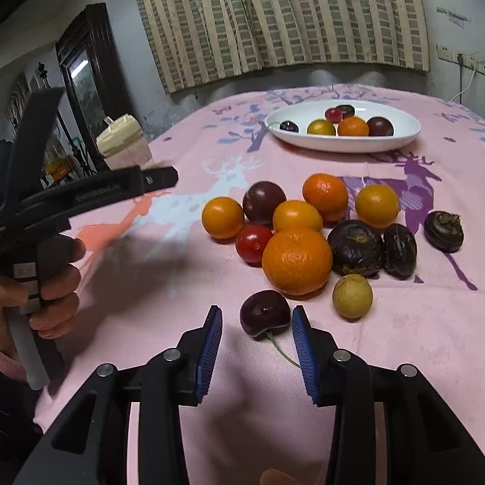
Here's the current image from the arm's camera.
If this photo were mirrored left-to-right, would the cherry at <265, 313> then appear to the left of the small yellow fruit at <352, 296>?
no
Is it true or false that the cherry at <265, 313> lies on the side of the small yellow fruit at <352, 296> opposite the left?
false
